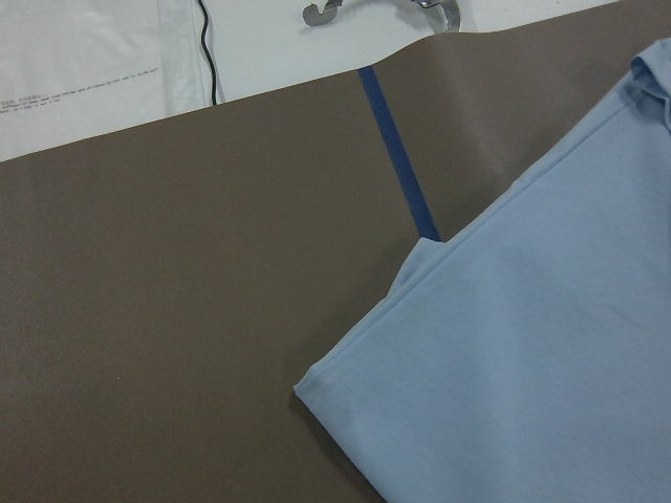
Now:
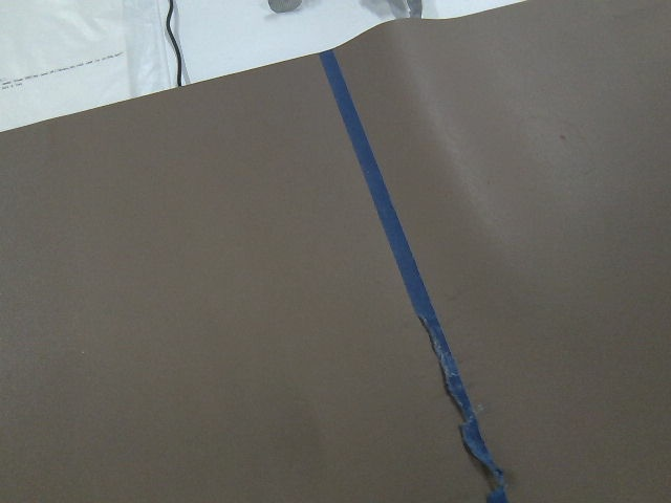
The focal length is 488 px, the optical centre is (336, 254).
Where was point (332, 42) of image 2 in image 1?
[370, 57]
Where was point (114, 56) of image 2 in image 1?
[150, 71]
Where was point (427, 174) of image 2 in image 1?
[471, 196]
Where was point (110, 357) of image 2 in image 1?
[145, 384]
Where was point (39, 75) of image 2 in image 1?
[76, 92]
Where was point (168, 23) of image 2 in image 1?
[202, 39]
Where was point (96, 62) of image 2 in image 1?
[132, 78]
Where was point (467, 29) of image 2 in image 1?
[511, 43]
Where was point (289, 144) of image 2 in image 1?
[328, 163]
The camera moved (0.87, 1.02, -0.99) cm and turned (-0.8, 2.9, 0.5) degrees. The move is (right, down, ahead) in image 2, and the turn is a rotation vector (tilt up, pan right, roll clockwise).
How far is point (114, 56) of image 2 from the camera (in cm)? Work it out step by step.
In image 1: (150, 71)
Lens distortion: small
Corrected for the turn = (150, 71) rotated by (0.8, -2.9, -0.5) degrees = (118, 61)
Shift in y = 61 - 56 = 5 px, too small to triangulate
Depth by eye ~ 48.3 cm
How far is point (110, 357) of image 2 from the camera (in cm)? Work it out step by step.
In image 1: (145, 384)
Lens distortion: small
Corrected for the turn = (145, 384) rotated by (0.8, -2.9, -0.5) degrees = (118, 381)
Shift in y = 381 - 357 = 24 px
Pixels from centre = 381 - 254 = 127 px
Depth = (focal length * move down - pixels from centre * move ahead) / shift = (488 * 1.02 - 127 * (-0.99)) / 24 = (497.76 - (-125.73)) / 24 = 623.49 / 24 = 26.0 cm
